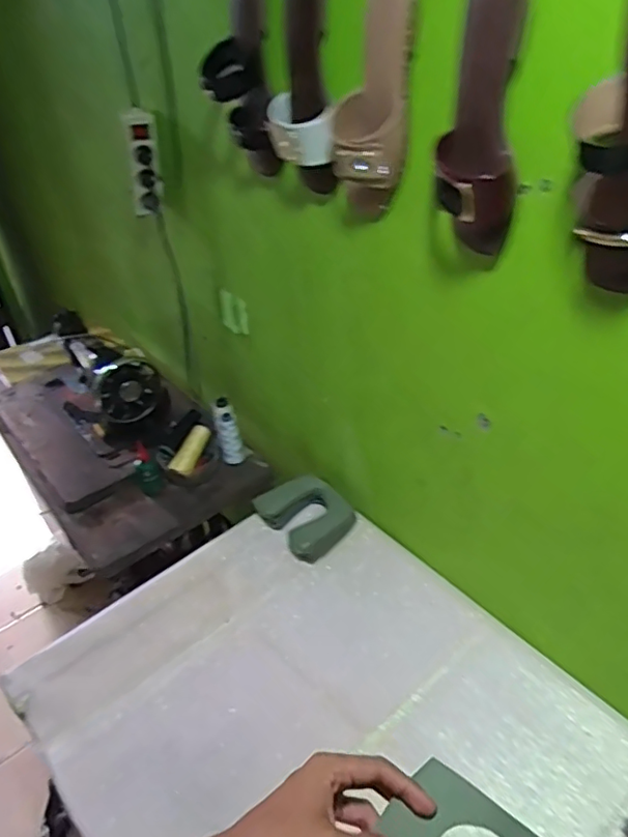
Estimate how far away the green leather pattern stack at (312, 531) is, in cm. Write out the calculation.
Opposite edges: (274, 487), (330, 550)
Physical size ~ 15.4 cm
Apparent size = sqrt((330 - 274)**2 + (550 - 487)**2) = 84 px
Focal length ~ 590 px
Distance = focal length * physical size / apparent size = 590 * 15.4 / 84 = 108.2 cm
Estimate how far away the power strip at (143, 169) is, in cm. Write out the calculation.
Opposite edges: (136, 108), (151, 215)
Physical size ~ 20.4 cm
Apparent size = sqrt((151 - 136)**2 + (215 - 108)**2) = 108 px
Distance = focal length * physical size / apparent size = 590 * 20.4 / 108 = 111.4 cm
